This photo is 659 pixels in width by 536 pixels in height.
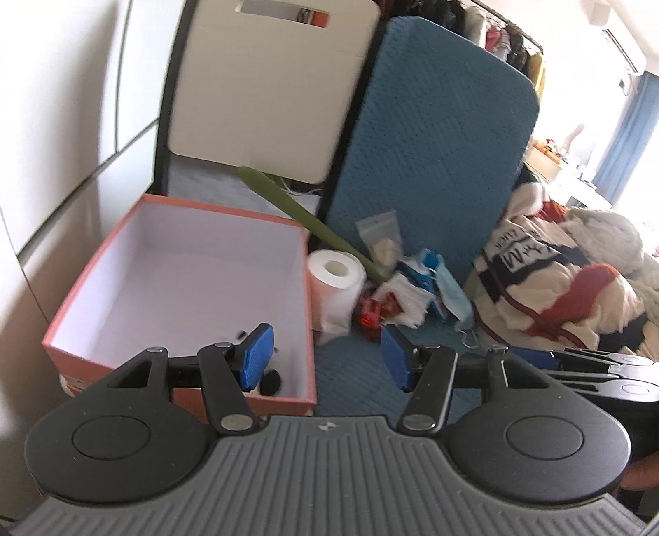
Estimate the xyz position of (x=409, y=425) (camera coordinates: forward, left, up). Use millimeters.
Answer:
(60, -18, -36)

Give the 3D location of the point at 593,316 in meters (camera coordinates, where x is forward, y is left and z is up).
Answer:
(0.396, -0.466, -0.097)

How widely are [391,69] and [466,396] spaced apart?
0.56m

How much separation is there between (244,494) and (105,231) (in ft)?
2.39

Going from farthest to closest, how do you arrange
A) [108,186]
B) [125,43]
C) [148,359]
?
[108,186] → [125,43] → [148,359]

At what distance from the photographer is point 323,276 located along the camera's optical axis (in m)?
0.47

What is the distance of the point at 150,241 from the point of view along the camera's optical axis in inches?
20.42

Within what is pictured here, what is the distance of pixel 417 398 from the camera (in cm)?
7.2

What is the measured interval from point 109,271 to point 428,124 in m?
0.56

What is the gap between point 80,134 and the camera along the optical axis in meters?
0.37

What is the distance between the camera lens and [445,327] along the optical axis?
0.61m

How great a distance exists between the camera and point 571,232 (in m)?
0.73

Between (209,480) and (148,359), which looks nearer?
(209,480)

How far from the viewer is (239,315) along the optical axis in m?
0.48

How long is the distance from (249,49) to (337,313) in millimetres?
441

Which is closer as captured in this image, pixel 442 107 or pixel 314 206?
pixel 442 107

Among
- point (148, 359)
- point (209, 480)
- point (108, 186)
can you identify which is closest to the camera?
point (209, 480)

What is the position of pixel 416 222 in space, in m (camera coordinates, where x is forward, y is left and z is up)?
(0.580, -0.166, 0.074)

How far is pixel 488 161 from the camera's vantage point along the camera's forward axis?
51.9cm

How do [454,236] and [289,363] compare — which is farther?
[454,236]

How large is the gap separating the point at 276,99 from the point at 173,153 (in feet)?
0.69

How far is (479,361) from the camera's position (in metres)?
0.09

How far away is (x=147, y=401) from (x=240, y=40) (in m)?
0.52
